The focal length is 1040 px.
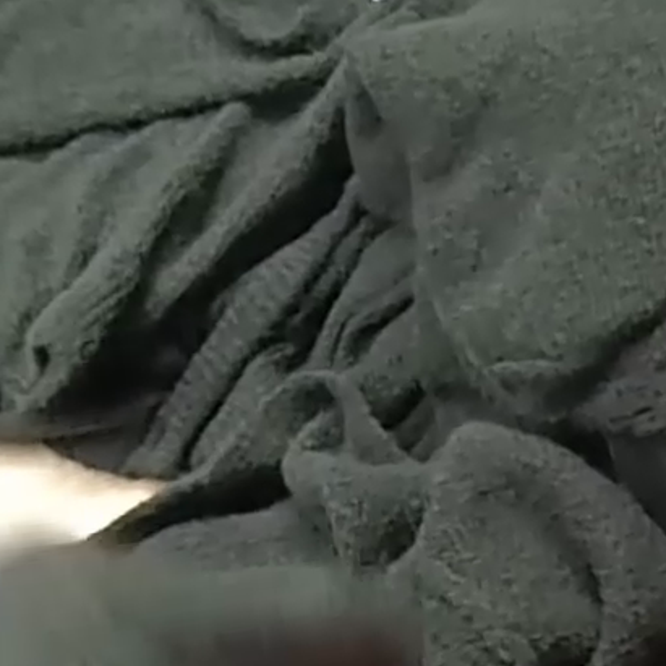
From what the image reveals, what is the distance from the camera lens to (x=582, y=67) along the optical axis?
503mm

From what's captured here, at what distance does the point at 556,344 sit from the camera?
1.595 feet

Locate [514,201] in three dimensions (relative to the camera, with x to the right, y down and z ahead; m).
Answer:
(0.094, -0.067, 0.533)

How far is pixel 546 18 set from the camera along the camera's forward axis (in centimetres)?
52.4

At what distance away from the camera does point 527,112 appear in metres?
0.523

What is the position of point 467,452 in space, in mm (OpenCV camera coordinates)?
(66, 59, 503)

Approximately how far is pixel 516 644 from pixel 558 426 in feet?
0.394

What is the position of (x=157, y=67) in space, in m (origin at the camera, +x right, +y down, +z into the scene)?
(-0.116, -0.178, 0.723)

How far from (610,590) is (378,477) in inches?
5.27

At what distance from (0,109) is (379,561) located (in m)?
0.422

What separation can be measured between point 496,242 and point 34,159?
350 millimetres

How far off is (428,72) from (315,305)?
0.170 meters

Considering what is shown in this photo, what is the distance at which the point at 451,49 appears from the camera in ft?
1.793

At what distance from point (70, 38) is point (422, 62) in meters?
0.302

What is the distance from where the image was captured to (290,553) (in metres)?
0.578

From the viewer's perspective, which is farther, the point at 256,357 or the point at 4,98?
the point at 4,98

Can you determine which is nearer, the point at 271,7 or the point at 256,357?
the point at 256,357

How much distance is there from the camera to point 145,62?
2.382 feet

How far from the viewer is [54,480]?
2.140ft

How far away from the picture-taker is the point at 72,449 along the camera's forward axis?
0.664 metres
